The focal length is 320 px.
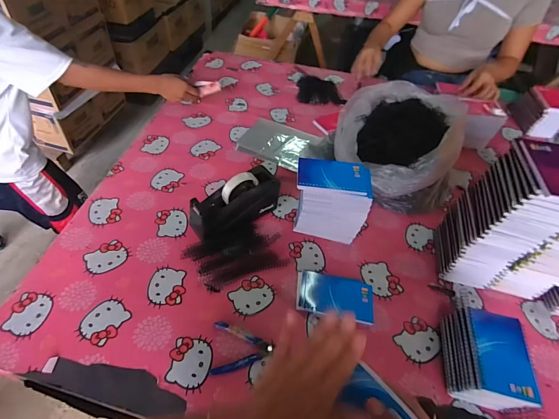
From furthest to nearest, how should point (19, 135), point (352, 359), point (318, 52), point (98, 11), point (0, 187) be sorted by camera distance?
1. point (318, 52)
2. point (98, 11)
3. point (0, 187)
4. point (19, 135)
5. point (352, 359)

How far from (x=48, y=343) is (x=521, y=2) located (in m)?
1.58

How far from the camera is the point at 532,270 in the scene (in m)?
0.64

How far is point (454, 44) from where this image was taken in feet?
3.90

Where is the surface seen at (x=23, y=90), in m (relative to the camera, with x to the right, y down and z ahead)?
(-0.720, -0.335, 0.849)

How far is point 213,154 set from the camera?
90.3 centimetres

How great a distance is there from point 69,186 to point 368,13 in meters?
1.85

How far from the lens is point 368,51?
3.671ft

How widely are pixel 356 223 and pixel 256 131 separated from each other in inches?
18.44

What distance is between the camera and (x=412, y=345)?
617 millimetres

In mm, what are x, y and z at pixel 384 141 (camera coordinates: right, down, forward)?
(261, -171, 839)

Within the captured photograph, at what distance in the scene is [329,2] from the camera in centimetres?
195.3

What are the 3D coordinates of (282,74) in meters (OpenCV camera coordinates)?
(0.007, -0.521, 1.244)

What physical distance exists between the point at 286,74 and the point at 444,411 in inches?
43.99

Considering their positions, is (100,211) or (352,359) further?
(100,211)

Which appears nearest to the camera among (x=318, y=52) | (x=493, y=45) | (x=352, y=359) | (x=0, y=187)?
(x=352, y=359)

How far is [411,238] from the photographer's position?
2.573ft

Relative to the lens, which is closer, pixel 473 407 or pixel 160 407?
pixel 160 407

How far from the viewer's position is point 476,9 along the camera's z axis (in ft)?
3.65

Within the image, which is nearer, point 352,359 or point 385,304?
point 352,359

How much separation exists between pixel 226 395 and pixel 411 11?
1.41m

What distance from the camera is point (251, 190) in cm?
70.4

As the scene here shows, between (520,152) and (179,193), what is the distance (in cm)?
68.9
